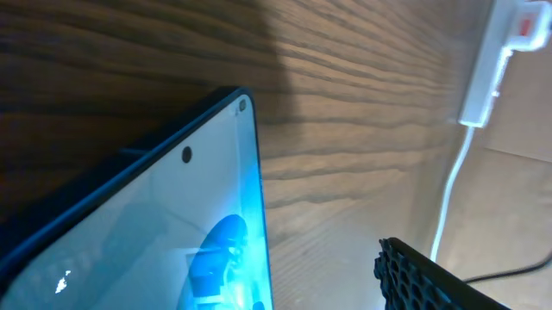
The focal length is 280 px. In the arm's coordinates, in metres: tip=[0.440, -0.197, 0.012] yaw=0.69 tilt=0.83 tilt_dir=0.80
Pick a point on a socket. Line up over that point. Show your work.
Socket: pixel (517, 25)
Spot straight below the gripper: (241, 232)
Offset right in the image ≈ 0.398 m
Offset up in the image ≈ 0.091 m
Image right, in the arm's axes = (cos(yaw), sin(yaw)) = (cos(0.69), sin(0.69)) = (0.771, 0.637)
Image up, in the arm's axes = (-sin(yaw), cos(yaw)) = (-0.637, 0.771)
Move = offset right × image right + offset up × image up = 0.398 × (0.771, 0.637) + 0.091 × (-0.637, 0.771) = (0.249, 0.324) m
Target = tip + move = (0.440, -0.197) + (0.249, 0.324) = (0.689, 0.127) m
Length of the move = √(0.249² + 0.324²) = 0.409 m
Lined up already (within 0.02 m)? 0.409 ≥ 0.02, so no
